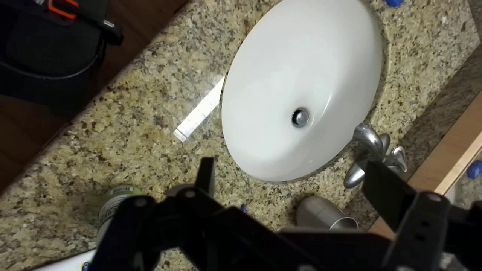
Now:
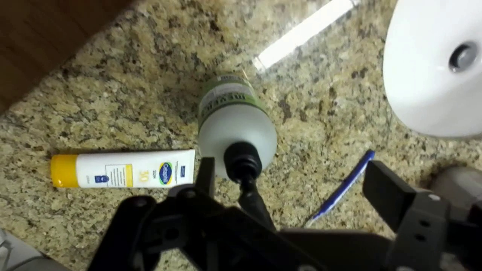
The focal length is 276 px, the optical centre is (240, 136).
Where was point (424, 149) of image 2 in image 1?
[280, 192]
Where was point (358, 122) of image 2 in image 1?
[226, 188]
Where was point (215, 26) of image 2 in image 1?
[102, 158]
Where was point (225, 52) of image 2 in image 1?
[114, 172]
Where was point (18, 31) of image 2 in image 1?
out of view
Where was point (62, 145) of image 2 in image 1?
out of view
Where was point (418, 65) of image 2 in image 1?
[250, 144]
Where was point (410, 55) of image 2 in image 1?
[243, 140]
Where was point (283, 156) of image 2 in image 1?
hidden
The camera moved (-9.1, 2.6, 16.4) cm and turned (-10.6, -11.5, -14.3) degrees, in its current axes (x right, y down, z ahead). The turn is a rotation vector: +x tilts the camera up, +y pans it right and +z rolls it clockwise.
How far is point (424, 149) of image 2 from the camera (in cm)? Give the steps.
In image 1: (280, 192)
Lens distortion: small
With the camera's turn undone = (280, 192) rotated by (10.6, 11.5, 14.3) degrees = (328, 157)
Shift in x = 328 - 424 = -96 px
Pixels from centre = 328 - 240 = 88 px
Depth = (focal length × move right - pixels from centre × move ahead) / shift = (276 × (-9.1) - 88 × 16.4) / (-96) = (-2511.6 - 1443.2) / (-96) = -3954.8 / (-96) = 41.2 cm
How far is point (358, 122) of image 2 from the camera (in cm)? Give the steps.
In image 1: (226, 188)
Lens distortion: small
With the camera's turn undone = (226, 188) rotated by (10.6, 11.5, 14.3) degrees = (275, 139)
Shift in x = 275 - 358 = -83 px
Pixels from centre = 275 - 240 = 35 px
Depth = (focal length × move right - pixels from centre × move ahead) / shift = (276 × (-9.1) - 35 × 16.4) / (-83) = (-2511.6 - 574) / (-83) = -3085.6 / (-83) = 37.2 cm
